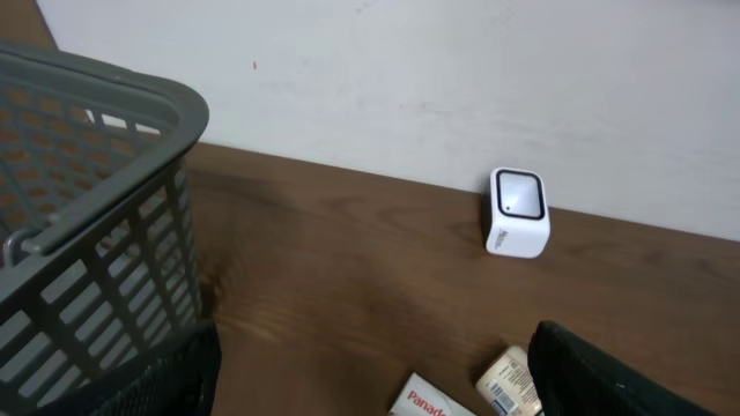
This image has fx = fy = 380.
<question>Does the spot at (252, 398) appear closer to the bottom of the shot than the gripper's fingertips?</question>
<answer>Yes.</answer>
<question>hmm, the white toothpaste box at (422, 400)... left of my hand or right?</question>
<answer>Right.</answer>
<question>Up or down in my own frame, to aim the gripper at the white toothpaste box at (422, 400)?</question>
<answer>Down.</answer>
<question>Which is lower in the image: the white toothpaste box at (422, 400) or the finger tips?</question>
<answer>The white toothpaste box at (422, 400).</answer>
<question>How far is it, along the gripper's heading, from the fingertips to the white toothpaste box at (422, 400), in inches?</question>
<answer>7.3 in.</answer>
